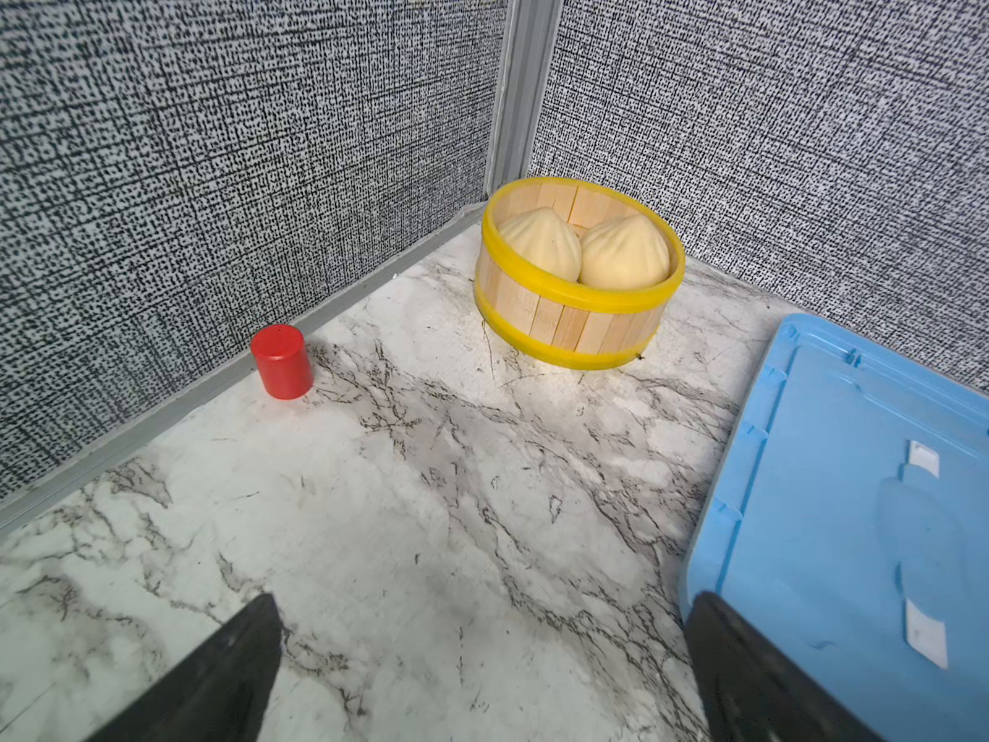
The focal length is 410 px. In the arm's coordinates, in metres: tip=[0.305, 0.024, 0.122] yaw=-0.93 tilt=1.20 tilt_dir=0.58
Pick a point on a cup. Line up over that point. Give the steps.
Cup: at (282, 360)
Spot straight below the gripper: (437, 698)
Gap right in the image ≈ -0.102 m
Gap up in the image ≈ 0.147 m
Image right, in the arm's axes = (cos(yaw), sin(yaw)) = (cos(-0.93), sin(-0.93)) = (0.598, -0.802)
Image up, in the arm's axes = (-sin(yaw), cos(yaw)) = (0.802, 0.598)
Move = gap right × image right + gap up × image up = -0.102 × (0.598, -0.802) + 0.147 × (0.802, 0.598) = (0.057, 0.170) m
Target = tip + move = (0.305, 0.024) + (0.057, 0.170) = (0.362, 0.194) m
Distance to move = √(0.057² + 0.170²) = 0.179 m
Lined up already (within 0.02 m)? 0.179 ≥ 0.02, so no
